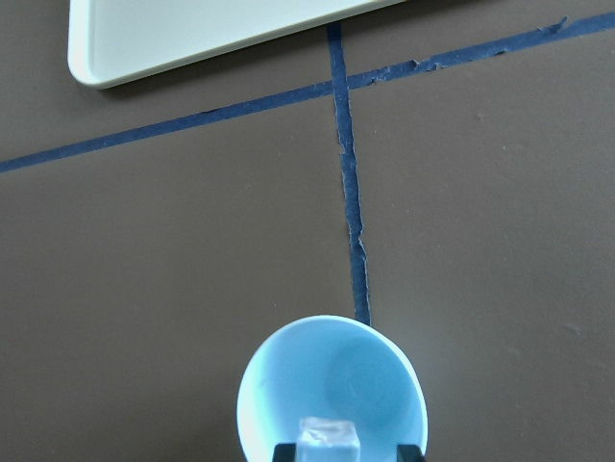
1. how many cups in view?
Just one
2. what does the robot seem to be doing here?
Placing a small pale object into a cup
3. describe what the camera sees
A brownish-grey surface with crossing strips of blue tape, a round pale cup at the bottom with a small pale object held over it by dark gripper tips, and part of a white tray at the top.
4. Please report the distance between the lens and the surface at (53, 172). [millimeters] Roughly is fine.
355
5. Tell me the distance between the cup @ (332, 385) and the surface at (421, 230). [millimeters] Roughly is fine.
100
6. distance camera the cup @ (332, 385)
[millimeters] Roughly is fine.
241
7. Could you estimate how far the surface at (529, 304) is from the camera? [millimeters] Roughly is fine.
234
